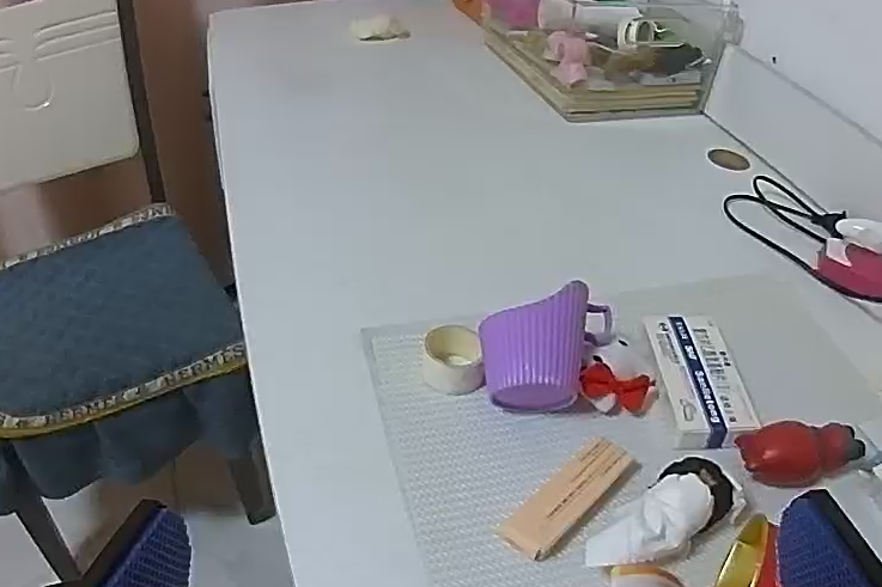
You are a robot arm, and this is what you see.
What width must the gripper clear to close on the purple ribbed basket at (534, 346) (centimeters)? Format: JSON
=> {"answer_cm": 6.0}
From the camera, how far is the red bow at (601, 384) (centimeters)? Format: JSON
=> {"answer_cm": 45.5}
